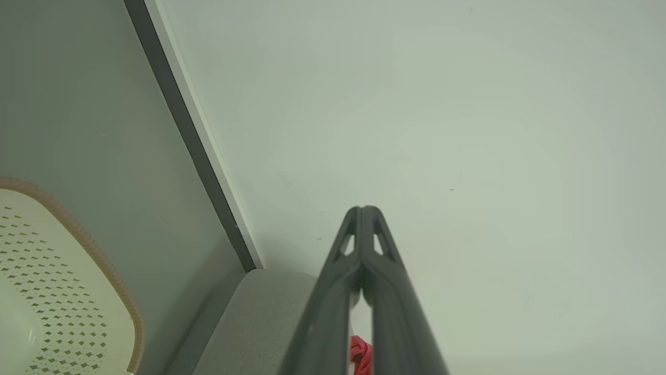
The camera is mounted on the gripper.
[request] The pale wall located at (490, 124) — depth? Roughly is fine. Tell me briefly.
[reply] 595 mm.
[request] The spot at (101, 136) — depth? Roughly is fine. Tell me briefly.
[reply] 542 mm.
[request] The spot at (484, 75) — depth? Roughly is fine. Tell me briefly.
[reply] 554 mm.
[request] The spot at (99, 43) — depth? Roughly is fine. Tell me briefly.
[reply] 544 mm.
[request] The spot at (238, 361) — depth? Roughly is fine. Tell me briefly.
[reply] 577 mm.
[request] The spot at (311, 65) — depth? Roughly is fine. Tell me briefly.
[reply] 590 mm.
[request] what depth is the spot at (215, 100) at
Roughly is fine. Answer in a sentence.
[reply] It's 649 mm away.
